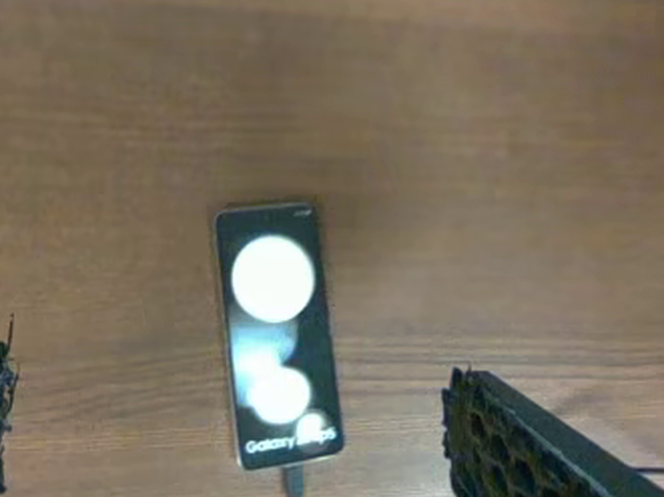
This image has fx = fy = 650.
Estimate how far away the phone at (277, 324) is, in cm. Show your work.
Actual span ≈ 16.6 cm
Edge pixels: (264, 204), (292, 461)
Span in pixels = √((292 - 264)² + (461 - 204)²) = 259 px
Distance = focal length · actual span / span in pixels = 650 · 16.6 / 259 = 41.7 cm
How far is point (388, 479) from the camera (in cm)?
43.1
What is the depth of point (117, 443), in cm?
40.0
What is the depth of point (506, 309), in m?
0.472
